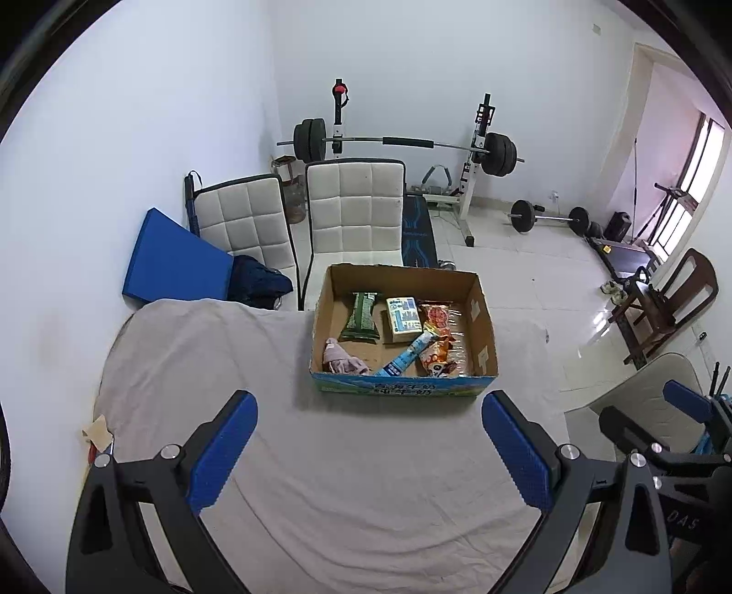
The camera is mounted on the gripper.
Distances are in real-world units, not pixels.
Q1. Please determine how far apart the spot at (x=261, y=247) and the spot at (x=134, y=323) are. Say it as you would aloud.
A1. six hundred one millimetres

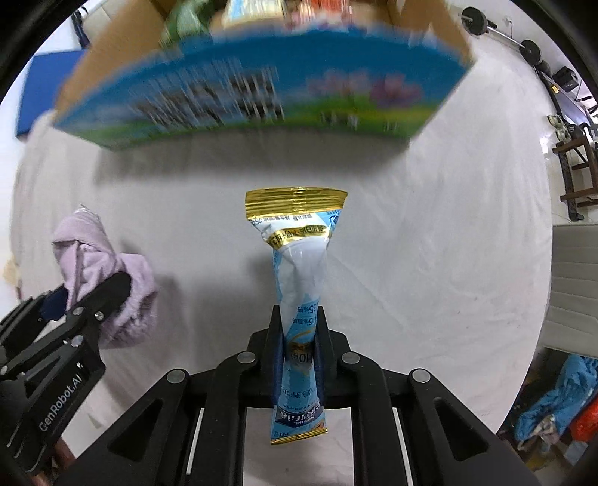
Q2. Please determine how far apart the spot at (x=299, y=353) and the spot at (x=126, y=227) are. Say it as you would aloud.
A2. two hundred twenty-nine millimetres

